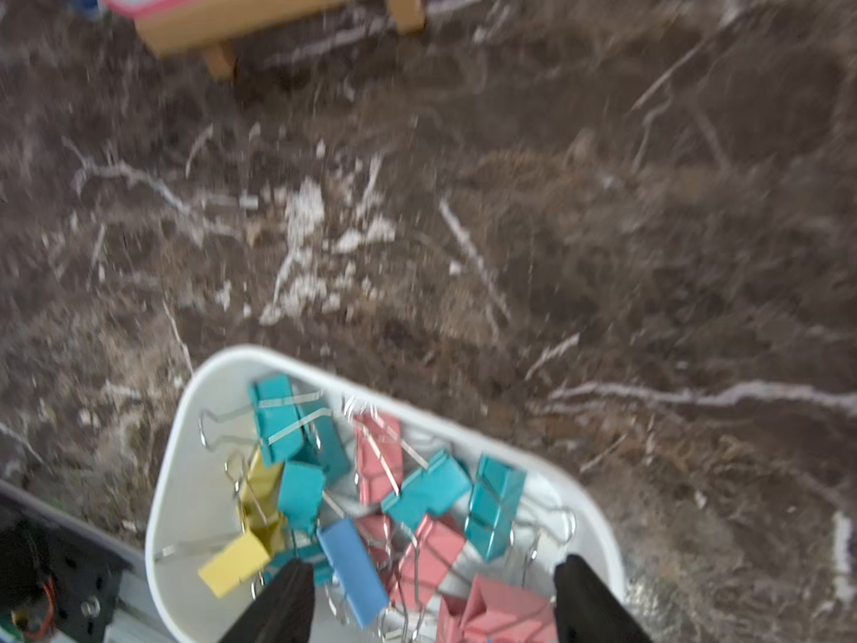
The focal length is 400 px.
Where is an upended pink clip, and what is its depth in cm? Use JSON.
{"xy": [439, 541], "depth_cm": 22.7}
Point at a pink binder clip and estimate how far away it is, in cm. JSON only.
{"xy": [509, 615], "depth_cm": 20.6}
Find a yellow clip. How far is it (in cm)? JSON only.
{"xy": [242, 558], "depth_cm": 22.3}
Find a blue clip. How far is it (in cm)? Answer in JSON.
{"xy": [340, 541], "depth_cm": 21.8}
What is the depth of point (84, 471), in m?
0.34
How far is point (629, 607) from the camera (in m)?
0.22
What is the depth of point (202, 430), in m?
0.24
